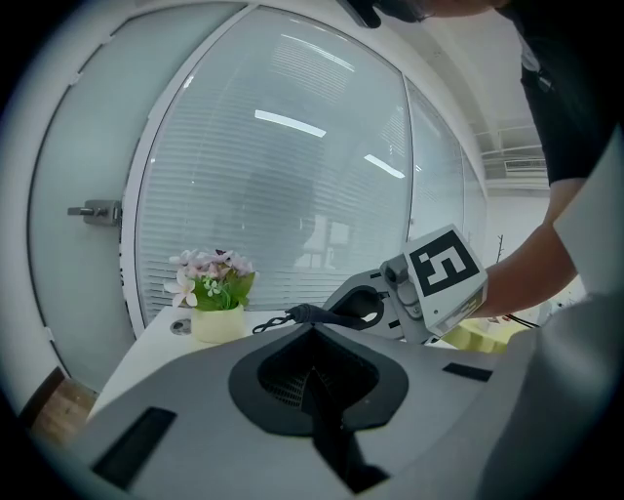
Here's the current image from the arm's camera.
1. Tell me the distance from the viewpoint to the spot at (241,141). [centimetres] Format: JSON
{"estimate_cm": 36.0}
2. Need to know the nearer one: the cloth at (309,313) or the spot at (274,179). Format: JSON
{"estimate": "cloth at (309,313)"}
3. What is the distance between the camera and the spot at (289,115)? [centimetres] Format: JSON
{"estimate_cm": 39.5}
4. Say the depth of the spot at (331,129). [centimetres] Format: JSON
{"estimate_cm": 45.7}
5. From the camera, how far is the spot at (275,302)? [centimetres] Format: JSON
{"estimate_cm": 47.5}
